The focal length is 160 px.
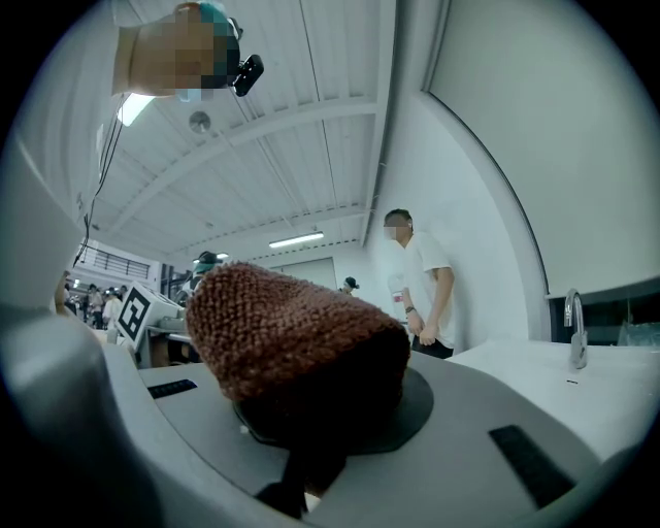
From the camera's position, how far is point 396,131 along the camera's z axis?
120.4 cm

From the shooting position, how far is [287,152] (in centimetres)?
157.0

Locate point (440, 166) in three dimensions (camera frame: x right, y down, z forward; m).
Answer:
(0.676, -0.621, 0.792)

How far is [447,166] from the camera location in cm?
73.5

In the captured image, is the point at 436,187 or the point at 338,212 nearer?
the point at 436,187

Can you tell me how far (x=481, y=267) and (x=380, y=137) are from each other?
5.026 ft

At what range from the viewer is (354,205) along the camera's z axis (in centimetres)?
279.2

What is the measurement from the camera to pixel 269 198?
226.6cm

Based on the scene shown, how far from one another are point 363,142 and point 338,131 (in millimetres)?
344

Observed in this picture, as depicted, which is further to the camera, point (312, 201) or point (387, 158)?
point (312, 201)

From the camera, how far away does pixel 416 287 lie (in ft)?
2.769

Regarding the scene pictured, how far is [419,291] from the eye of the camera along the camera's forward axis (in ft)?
2.701

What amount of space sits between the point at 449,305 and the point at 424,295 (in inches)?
5.71

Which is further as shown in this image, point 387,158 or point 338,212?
point 338,212

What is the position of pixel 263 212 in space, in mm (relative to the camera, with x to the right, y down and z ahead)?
(-1280, -906, 2578)

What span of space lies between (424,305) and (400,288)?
618 millimetres

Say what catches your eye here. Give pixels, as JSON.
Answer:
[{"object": "cloth", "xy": [295, 334]}]

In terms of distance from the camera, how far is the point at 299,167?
1830 mm
